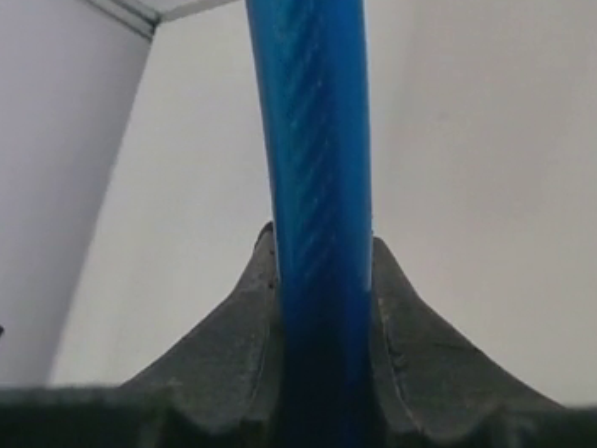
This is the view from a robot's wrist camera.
Question: From this vantage point, how far off is the spot at (111, 185)? Reply in plain English.
Answer: Relative to the camera, the spot at (111, 185) sits at a depth of 85.7 centimetres.

Question: From where this photo was taken, how far away is the spot at (2, 55)? Reply in plain English.
Answer: From the viewpoint of this photo, the spot at (2, 55) is 83.0 centimetres away.

Question: Say how far the spot at (451, 151) is from the spot at (85, 301). Reply in plain English.
Answer: From the spot at (451, 151) to the spot at (85, 301) it is 45.5 centimetres.

Question: i need the depth for the spot at (451, 151)
Reply in plain English.
Answer: In camera coordinates, the spot at (451, 151) has a depth of 54.4 centimetres.

Question: I'd like to know which is nearer the camera: the spot at (34, 165) or the spot at (443, 235). Reply in plain English.
Answer: From the camera's viewpoint, the closer of the spot at (34, 165) and the spot at (443, 235) is the spot at (443, 235).

Question: Please report the distance between the lens and the spot at (85, 301). Reply in plain English.
Answer: The camera sees the spot at (85, 301) at a depth of 81.0 centimetres.

Question: Estimate the true distance between the spot at (173, 65) and the spot at (443, 235). Reply in plain English.
Answer: The spot at (173, 65) and the spot at (443, 235) are 45.7 centimetres apart.

Question: Does the gap between the lens and the spot at (173, 65) exceed 60 centimetres?
Answer: Yes

